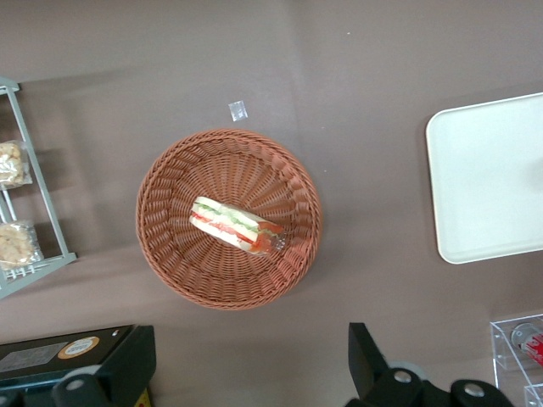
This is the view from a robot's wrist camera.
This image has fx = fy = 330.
How far off is the round reddish-brown wicker basket @ <170, 250> from whoever took this picture in cm? Reply in plain English.
Estimated at 56.5 centimeters.
Which is further into the scene, the cream tray @ <492, 170> or the sandwich @ <236, 225>? Reply in plain English.
It would be the cream tray.
Estimate depth: the spot at <176, 304>. Answer in cm. Reply in plain English.
It's 60.3 centimeters away.
what is distance of the spot at <461, 85> to the camera
Answer in cm. Reply in plain English.
About 53.3 centimeters.
Measure the cream tray @ <492, 170> to the spot at <304, 23>, straight line. Answer in cm. Reply in plain English.
It's about 39.6 centimeters.
How long would a straight line from the round reddish-brown wicker basket @ <170, 250> to the sandwich @ <236, 225> be in cm? Reply in plain English.
Looks like 15.9 centimeters.
how far between the spot at <328, 158> and the spot at <433, 131>
Answer in cm. Reply in plain English.
About 17.6 centimeters.
Could you estimate how far the spot at <328, 158> is from the camera in cm? Reply in plain English.
Looks like 55.6 centimeters.
